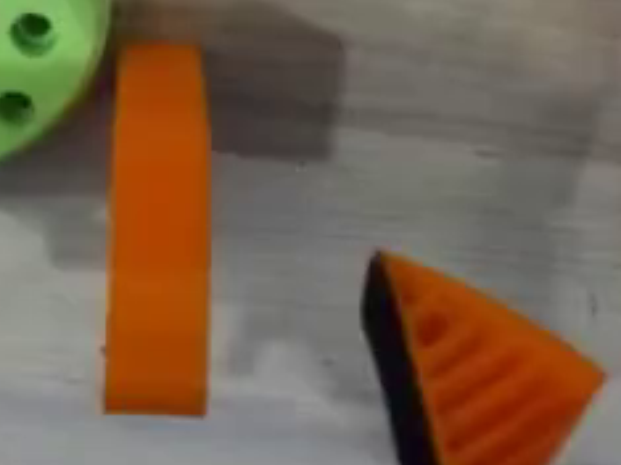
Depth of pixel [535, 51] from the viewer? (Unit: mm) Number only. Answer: 248
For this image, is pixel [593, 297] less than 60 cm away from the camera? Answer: Yes.
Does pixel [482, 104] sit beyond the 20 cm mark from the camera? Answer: Yes.
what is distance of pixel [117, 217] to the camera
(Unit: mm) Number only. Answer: 181
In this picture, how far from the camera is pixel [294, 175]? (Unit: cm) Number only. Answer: 25.6
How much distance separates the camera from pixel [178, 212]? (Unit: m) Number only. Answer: 0.183
